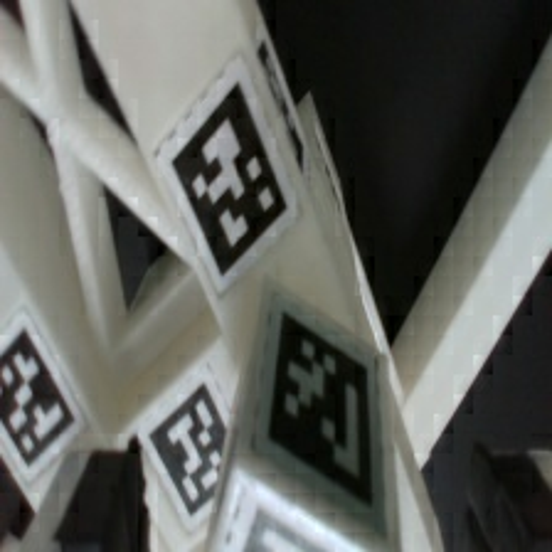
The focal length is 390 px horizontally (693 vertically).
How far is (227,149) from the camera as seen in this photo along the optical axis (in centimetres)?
9.0

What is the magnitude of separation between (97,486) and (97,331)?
1.85 inches

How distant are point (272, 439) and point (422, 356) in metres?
0.131

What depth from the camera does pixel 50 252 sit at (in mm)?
111

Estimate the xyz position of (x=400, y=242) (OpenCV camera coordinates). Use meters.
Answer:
(0.061, -0.008, 0.198)

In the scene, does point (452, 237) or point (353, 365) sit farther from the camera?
point (452, 237)

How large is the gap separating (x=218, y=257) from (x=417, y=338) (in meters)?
0.126

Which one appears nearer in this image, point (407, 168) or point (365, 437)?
point (365, 437)

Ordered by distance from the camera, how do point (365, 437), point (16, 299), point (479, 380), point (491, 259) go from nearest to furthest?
point (365, 437)
point (16, 299)
point (491, 259)
point (479, 380)

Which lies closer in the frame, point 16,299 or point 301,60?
point 16,299

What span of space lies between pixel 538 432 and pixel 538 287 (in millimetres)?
54

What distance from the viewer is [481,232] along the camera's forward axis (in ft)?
0.556

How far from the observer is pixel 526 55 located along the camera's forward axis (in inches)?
6.87

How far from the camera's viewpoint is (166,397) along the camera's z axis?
0.107 meters

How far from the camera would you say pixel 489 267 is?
162 millimetres

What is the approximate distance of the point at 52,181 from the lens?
0.120 m

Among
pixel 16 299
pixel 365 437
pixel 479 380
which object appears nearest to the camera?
pixel 365 437

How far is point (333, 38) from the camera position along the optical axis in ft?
0.575

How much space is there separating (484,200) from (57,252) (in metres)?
0.168

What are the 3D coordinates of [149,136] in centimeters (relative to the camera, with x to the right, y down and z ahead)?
(-3.0, -1.8, 9.0)

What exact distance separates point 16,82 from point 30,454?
0.194 ft

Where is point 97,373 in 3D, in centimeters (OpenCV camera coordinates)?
(-5.3, 1.7, 11.3)

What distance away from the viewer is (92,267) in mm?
108
